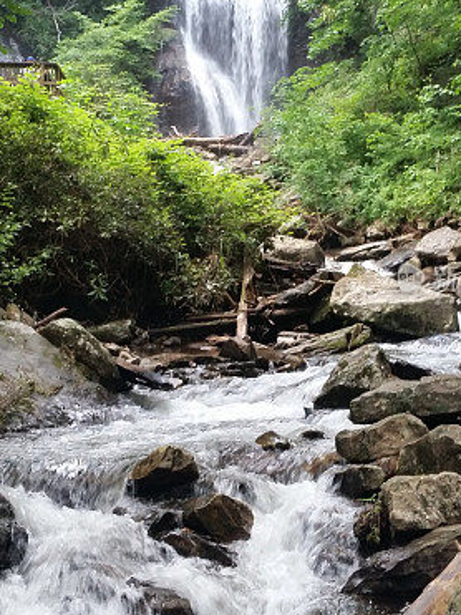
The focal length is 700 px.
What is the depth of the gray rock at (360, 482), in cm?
477.0
